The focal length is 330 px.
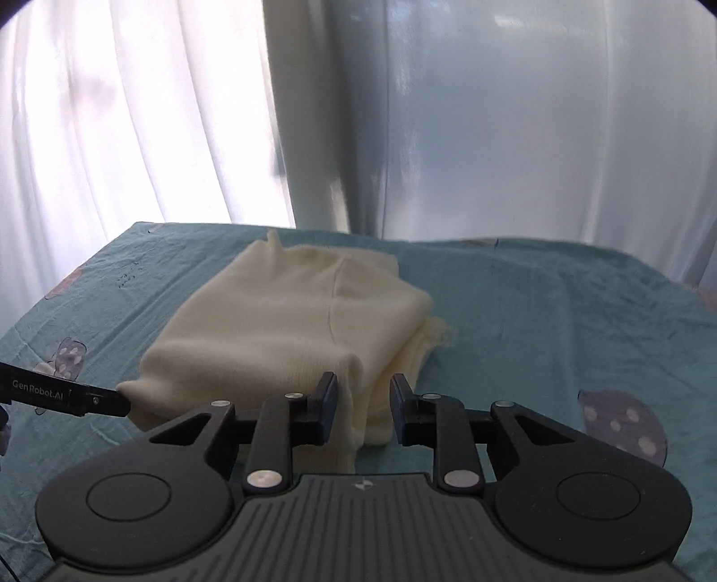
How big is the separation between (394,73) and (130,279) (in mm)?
521

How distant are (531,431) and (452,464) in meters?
0.03

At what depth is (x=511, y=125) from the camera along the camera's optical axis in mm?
386

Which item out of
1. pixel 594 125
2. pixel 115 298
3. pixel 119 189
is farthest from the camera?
pixel 119 189

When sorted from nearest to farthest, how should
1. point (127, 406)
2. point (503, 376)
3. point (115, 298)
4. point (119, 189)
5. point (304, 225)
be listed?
point (127, 406) < point (503, 376) < point (115, 298) < point (304, 225) < point (119, 189)

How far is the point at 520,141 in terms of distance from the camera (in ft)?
1.30

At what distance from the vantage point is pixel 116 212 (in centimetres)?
67.8

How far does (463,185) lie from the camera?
46.7 centimetres

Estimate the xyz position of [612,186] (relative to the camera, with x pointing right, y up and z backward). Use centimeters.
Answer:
(36.9, 17.3, -37.3)

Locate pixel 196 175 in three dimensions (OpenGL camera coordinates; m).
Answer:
(-0.346, 0.264, -0.596)

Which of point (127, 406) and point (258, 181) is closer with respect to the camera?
point (127, 406)

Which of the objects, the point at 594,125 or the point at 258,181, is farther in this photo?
the point at 258,181

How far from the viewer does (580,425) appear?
196mm

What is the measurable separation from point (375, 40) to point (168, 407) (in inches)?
18.92

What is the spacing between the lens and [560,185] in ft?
1.35

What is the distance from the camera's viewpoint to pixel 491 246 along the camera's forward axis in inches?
17.52

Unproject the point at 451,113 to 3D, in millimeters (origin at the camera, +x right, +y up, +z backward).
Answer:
(123, 264, -404)

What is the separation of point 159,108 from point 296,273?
0.53 m

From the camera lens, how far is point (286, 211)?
22.84 inches

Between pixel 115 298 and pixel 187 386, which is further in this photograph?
pixel 115 298

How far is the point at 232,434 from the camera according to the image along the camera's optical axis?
0.08 metres

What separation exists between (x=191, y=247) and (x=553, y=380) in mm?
544

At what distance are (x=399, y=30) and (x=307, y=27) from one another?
12.5 centimetres
